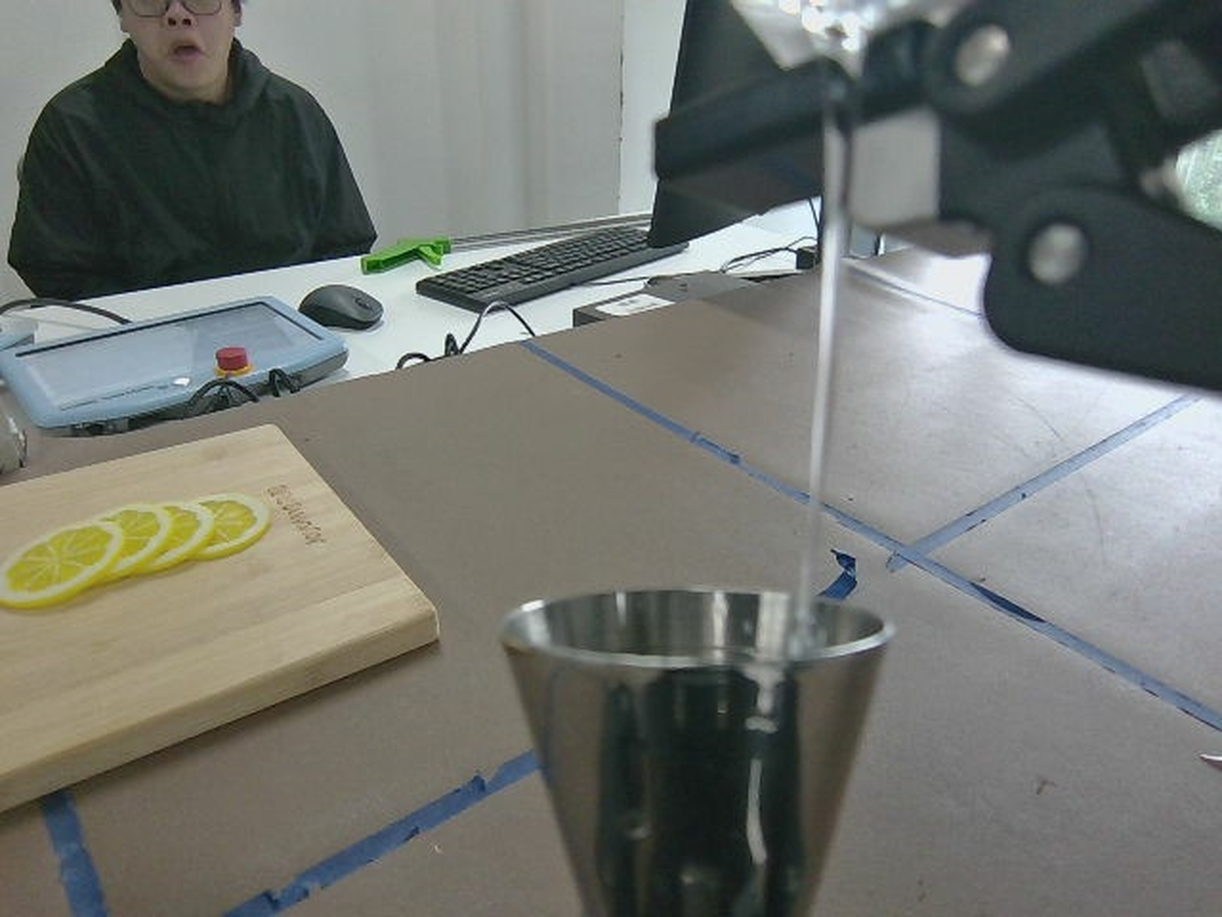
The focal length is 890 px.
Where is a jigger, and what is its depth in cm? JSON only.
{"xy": [697, 726], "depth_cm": 9.6}
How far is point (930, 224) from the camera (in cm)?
9.8
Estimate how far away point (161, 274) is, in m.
1.445
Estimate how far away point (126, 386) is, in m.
0.842
